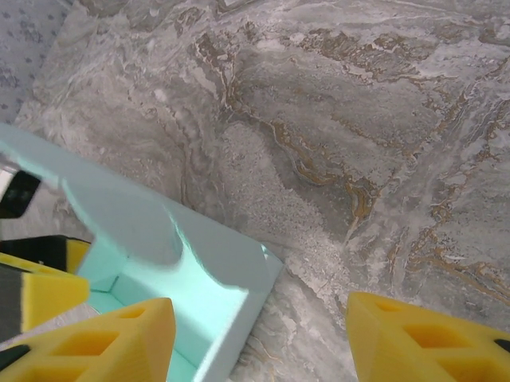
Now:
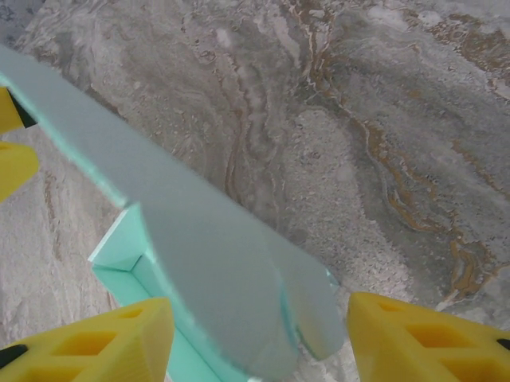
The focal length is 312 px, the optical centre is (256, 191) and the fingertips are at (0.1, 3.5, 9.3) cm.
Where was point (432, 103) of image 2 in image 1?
[311, 93]
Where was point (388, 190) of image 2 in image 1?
[296, 163]
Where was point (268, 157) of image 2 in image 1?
[208, 170]
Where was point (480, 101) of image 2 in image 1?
[341, 81]
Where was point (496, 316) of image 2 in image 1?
[386, 224]
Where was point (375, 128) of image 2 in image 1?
[278, 123]
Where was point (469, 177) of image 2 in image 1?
[347, 134]
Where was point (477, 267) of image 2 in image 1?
[366, 195]
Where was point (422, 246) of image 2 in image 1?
[327, 194]
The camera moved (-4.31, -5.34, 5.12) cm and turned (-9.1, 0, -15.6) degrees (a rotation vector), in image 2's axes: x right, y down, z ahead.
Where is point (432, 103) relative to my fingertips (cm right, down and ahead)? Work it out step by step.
Same point in image 1: (311, 93)
Lens distortion: small
Corrected for the turn = (311, 93) rotated by (9.1, 0, 15.6) degrees = (347, 56)
Parallax in x = 347 - 432 = -85 px
Pixels from centre = 347 - 256 = 91 px
Depth = (focal length * move right - pixels from centre * move ahead) / parallax = (312 * (-4.31) - 91 * 5.12) / (-85) = (-1344.72 - 465.92) / (-85) = -1810.64 / (-85) = 21.3 cm
Right of the camera: about 12.2 cm
Down from the camera: about -6.1 cm
Offset = (right, down, depth) - fingertips = (12.2, -6.1, 21.3) - (0.1, 3.5, 9.3) = (12.1, -9.6, 12.0) cm
If I closed now, would that point be between the fingertips? no
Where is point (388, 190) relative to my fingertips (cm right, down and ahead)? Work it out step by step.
Same point in image 1: (296, 163)
Lens distortion: small
Corrected for the turn = (296, 163) rotated by (9.1, 0, 15.6) degrees = (310, 125)
Parallax in x = 310 - 388 = -78 px
Pixels from centre = 310 - 256 = 54 px
Depth = (focal length * move right - pixels from centre * move ahead) / parallax = (312 * (-4.31) - 54 * 5.12) / (-78) = (-1344.72 - 276.48) / (-78) = -1621.2 / (-78) = 20.8 cm
Right of the camera = (x - centre x) * depth / focal length = (388 - 256) * 20.8 / 312 = 8.8 cm
Down from the camera = (y - centre y) * depth / focal length = (190 - 191) * 20.8 / 312 = -0.1 cm
Offset = (right, down, depth) - fingertips = (8.8, -0.1, 20.8) - (0.1, 3.5, 9.3) = (8.7, -3.6, 11.5) cm
If I closed now, would that point be between the fingertips? no
